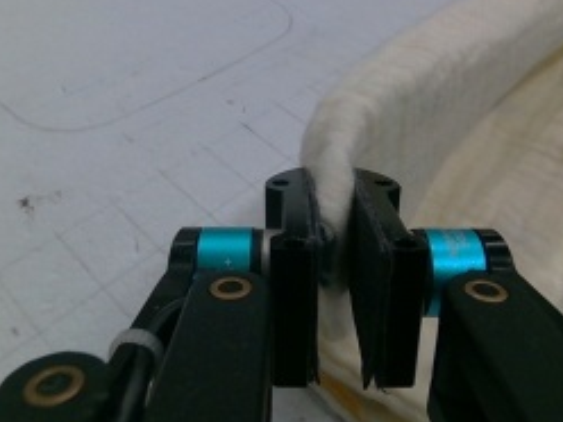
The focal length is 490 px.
the surface at (73, 46) vs the surface at (514, 289), which is further away
Format: JSON
Answer:
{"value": "surface at (73, 46)"}
For the surface at (12, 327) and the surface at (489, 252), which is farther from the camera? Format: JSON
Answer:
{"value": "surface at (12, 327)"}
The surface at (187, 112) — depth (inches)? No need to be exact. Format: JSON
Answer:
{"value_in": 8}
does the surface at (377, 264) exceed 4.3 inches in distance from the camera
Format: JSON
Answer:
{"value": false}
